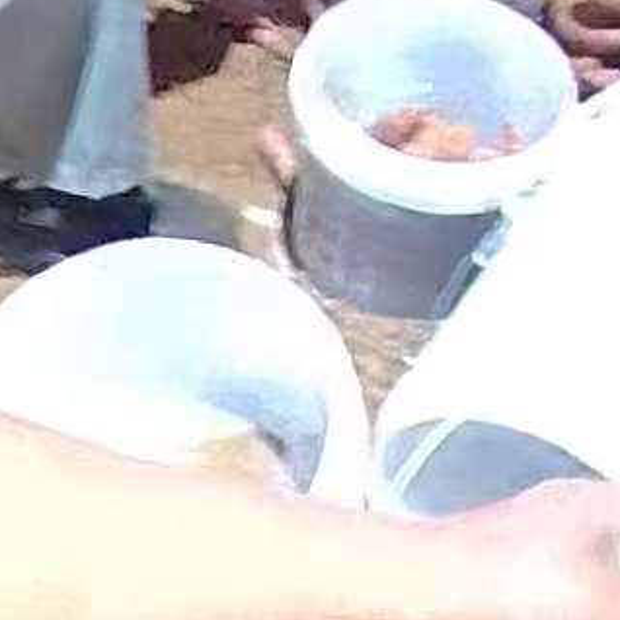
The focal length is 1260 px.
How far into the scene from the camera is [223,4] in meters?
1.318

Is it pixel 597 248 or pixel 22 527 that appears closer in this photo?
pixel 22 527

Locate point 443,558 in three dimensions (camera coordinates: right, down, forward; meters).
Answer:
(0.043, 0.079, 0.404)

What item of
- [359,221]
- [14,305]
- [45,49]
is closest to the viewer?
[14,305]

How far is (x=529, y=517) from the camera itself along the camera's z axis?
418 millimetres

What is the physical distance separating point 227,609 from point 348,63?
0.685m

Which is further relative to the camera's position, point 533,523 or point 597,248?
point 597,248

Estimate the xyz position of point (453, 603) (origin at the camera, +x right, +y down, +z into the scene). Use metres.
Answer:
(0.045, 0.092, 0.398)

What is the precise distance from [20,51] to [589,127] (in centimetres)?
38.9

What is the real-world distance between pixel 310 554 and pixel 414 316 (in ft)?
1.970

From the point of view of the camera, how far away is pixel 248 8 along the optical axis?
1.317m

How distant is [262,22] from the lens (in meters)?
1.275

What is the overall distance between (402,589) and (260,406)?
1.031 ft

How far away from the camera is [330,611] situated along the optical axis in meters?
0.388

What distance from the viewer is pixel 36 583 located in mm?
352

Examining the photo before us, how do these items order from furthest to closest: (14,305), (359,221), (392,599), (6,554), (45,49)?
(359,221)
(45,49)
(14,305)
(392,599)
(6,554)

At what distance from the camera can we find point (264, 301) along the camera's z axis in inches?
27.11

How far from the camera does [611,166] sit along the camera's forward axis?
2.826ft

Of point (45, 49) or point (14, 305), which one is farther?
point (45, 49)

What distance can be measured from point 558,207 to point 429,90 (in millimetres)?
213

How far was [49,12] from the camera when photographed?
794 millimetres

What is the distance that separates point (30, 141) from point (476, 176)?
0.319m

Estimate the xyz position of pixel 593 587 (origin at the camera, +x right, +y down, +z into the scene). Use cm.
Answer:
(9.2, 9.0, 41.0)
